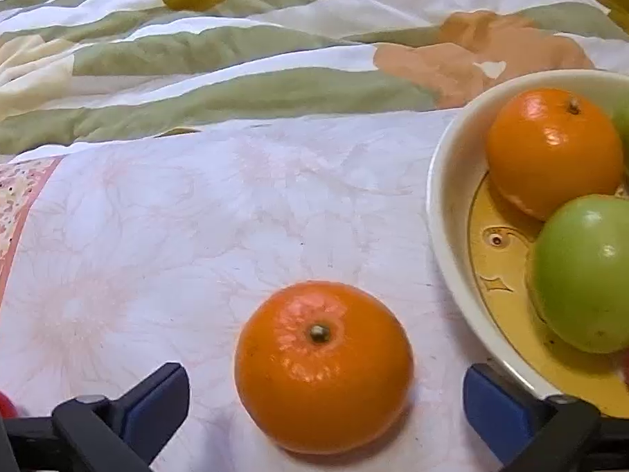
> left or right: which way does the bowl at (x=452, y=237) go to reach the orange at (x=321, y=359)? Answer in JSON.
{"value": "left"}
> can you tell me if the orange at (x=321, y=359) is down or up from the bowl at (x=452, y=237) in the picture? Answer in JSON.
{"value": "down"}
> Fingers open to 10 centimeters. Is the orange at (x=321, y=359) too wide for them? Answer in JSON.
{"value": false}
